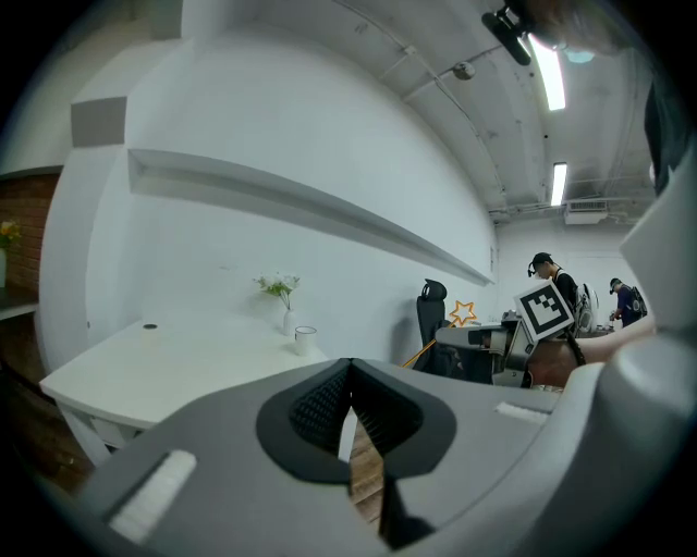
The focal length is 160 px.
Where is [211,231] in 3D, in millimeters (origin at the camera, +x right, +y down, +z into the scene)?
(-628, -215, 613)

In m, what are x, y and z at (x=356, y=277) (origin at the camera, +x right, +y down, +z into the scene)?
(0.053, 0.002, 1.066)

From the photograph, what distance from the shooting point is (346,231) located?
1.020m

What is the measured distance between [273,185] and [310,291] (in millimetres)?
585

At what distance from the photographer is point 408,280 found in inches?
54.30

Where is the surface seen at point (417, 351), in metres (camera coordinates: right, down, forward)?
(0.698, 0.753, 1.507)

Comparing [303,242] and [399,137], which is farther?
[399,137]

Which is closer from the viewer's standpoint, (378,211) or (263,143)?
(263,143)

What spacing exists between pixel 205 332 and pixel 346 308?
2.569 ft

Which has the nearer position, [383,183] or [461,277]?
[383,183]

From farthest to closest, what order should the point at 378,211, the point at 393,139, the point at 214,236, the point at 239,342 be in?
1. the point at 393,139
2. the point at 378,211
3. the point at 214,236
4. the point at 239,342

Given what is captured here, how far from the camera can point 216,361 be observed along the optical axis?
1.271 ft

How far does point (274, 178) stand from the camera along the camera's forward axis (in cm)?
65.3

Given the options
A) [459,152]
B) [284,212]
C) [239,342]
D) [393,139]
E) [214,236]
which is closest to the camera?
[239,342]

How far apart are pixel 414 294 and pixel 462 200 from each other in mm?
1593

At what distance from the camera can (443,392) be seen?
0.203 ft

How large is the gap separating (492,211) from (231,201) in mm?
4588

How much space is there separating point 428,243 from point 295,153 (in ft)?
3.908

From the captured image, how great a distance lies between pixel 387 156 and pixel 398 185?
0.781ft

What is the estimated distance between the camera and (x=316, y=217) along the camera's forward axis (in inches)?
35.53

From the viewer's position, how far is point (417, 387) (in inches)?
2.70

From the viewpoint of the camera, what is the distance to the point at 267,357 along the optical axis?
498 mm

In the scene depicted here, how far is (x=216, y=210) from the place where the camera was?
616mm
